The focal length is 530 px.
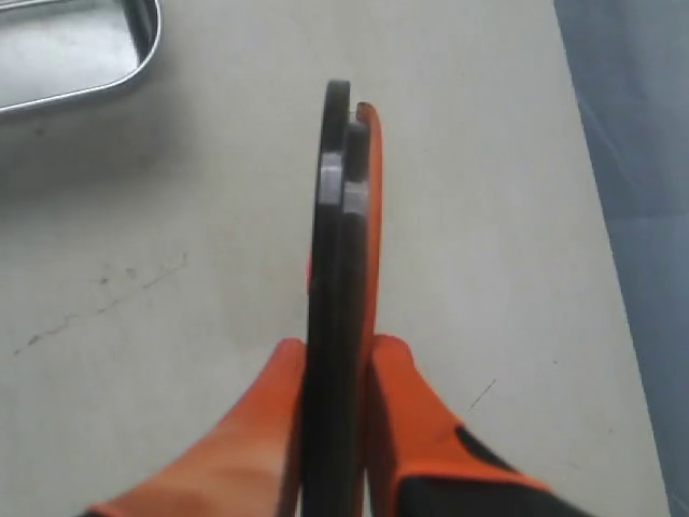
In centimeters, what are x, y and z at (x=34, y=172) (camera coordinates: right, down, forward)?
(-17.5, -3.7, 30.5)

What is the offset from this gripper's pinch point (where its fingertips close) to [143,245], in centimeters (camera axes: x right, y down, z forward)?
(-11.9, -2.7, 19.9)

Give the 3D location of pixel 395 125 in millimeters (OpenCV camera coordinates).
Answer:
(38, -80, 381)

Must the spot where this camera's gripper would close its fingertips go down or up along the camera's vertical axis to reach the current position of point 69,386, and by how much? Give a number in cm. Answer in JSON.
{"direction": "down", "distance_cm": 5.2}

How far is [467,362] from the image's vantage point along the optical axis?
15.18 inches

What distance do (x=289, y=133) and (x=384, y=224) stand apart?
0.300ft

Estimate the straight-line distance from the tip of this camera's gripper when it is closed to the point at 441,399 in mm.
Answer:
281

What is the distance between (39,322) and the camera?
300 millimetres

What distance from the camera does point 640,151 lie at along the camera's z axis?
1.404ft

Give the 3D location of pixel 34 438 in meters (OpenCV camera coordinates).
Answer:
(-0.172, 0.113, 0.300)

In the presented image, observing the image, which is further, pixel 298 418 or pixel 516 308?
pixel 516 308

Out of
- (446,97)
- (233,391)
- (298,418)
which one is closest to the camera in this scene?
(298,418)

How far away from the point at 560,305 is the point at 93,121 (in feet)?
1.150

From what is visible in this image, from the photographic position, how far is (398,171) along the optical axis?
37.9cm

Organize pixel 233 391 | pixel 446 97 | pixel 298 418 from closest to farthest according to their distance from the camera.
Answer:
1. pixel 298 418
2. pixel 233 391
3. pixel 446 97

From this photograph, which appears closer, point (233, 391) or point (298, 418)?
point (298, 418)

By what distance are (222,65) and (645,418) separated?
1.371ft

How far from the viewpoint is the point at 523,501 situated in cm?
6.2

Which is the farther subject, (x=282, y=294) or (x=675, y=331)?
(x=675, y=331)

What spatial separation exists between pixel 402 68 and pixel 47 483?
0.344 metres

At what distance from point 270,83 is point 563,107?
23.1 centimetres

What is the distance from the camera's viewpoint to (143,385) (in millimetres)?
316

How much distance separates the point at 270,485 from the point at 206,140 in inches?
11.90

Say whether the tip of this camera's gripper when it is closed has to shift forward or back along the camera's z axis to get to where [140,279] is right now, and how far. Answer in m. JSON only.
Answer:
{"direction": "forward", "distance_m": 0.198}

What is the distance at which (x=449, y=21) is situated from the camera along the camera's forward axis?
1.306 feet

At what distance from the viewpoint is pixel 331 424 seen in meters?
0.095

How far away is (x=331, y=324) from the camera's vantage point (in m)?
0.095
